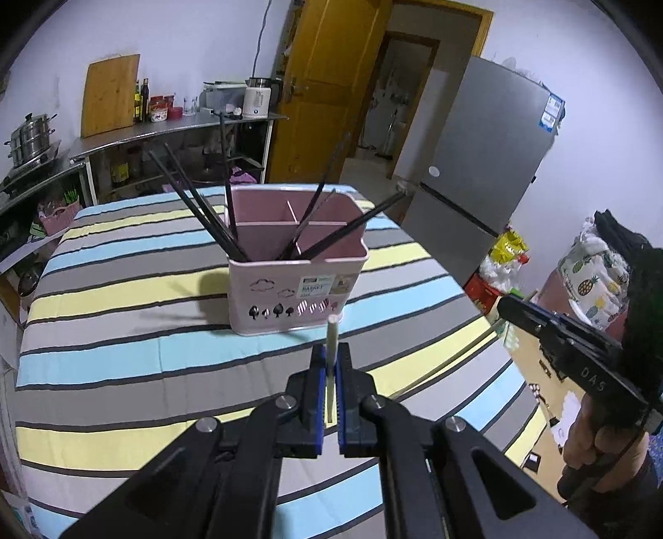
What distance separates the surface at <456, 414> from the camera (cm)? around 26.1 centimeters
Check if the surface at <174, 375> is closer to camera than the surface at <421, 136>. yes
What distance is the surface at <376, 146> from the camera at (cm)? around 369.3 centimeters
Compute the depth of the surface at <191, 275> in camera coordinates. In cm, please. around 32.4 centimeters
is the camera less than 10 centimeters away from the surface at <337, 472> no
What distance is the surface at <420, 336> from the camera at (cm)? around 34.4 centimeters
